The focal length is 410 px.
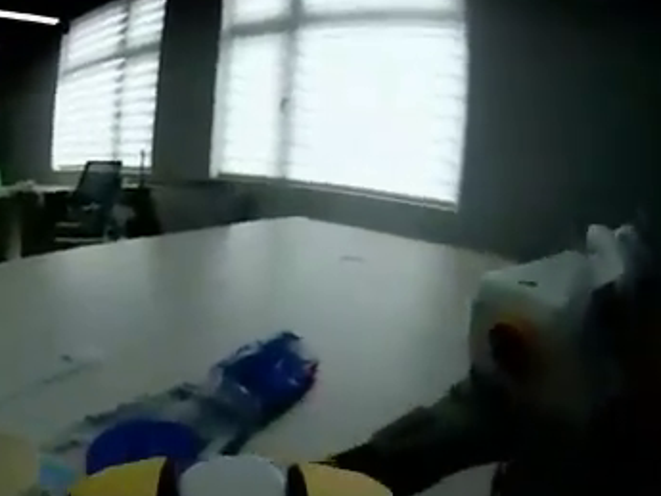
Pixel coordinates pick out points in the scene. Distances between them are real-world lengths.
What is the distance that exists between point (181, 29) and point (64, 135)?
78.51 inches

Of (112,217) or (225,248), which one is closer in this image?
(225,248)

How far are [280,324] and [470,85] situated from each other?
6.121 ft

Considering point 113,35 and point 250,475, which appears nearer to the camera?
point 250,475

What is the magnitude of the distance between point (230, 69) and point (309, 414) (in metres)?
2.737

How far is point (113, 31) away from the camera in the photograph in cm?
306.8

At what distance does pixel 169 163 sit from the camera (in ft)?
9.597

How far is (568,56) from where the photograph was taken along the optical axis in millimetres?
1698

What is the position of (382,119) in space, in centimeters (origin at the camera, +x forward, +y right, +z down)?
(224.4, 31.4, -73.1)

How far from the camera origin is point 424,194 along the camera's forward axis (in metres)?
2.197

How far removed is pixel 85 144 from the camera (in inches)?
135.63

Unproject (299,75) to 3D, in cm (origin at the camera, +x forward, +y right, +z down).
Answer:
(242.0, -15.9, -109.7)

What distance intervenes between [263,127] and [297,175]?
41.8cm

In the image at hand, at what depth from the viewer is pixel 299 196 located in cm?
249.3

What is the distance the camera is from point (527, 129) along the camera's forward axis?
187.2cm

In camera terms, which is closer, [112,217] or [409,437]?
[409,437]

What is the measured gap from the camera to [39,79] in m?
3.672
